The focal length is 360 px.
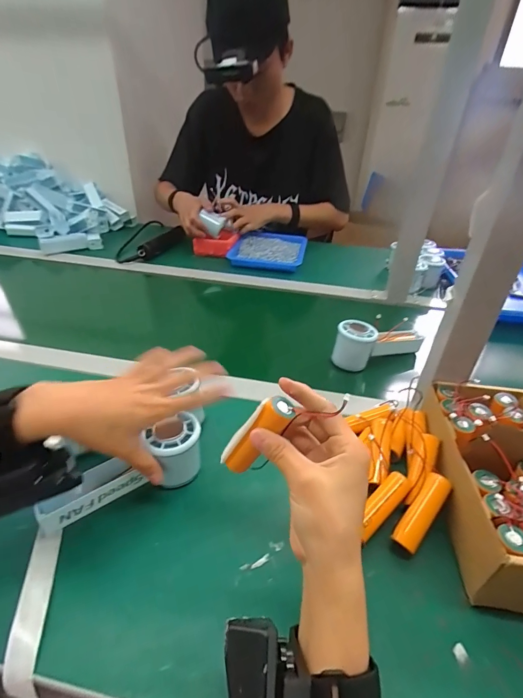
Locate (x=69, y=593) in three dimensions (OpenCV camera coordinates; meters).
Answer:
(-0.153, 0.194, 0.286)

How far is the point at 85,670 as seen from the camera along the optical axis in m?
0.250

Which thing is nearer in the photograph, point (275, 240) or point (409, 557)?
point (409, 557)

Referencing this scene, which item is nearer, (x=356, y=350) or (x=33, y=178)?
(x=356, y=350)

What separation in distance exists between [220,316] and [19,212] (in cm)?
66.6

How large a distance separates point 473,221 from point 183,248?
689mm

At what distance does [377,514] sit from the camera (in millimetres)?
326

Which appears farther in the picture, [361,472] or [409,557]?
[409,557]

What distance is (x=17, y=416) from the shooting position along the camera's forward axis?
0.868 feet

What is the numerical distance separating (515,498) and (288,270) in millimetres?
619

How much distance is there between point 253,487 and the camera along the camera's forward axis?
1.210ft

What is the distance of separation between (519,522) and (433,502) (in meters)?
0.068

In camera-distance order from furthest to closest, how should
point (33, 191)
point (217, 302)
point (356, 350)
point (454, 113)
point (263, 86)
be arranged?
point (217, 302) > point (33, 191) > point (263, 86) > point (454, 113) > point (356, 350)

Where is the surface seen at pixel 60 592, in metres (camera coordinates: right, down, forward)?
(-0.160, 0.194, 0.287)

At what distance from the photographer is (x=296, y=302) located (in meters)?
1.261

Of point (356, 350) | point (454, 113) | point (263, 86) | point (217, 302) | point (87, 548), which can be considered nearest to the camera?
point (87, 548)

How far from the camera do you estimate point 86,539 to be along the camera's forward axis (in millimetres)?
319

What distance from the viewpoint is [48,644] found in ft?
0.852

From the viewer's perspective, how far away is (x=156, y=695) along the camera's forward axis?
24.0cm

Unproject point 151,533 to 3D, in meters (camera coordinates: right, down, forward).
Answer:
(-0.100, 0.167, 0.326)

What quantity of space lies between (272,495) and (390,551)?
116 mm

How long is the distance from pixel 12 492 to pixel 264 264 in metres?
0.655

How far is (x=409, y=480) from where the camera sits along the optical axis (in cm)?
35.0
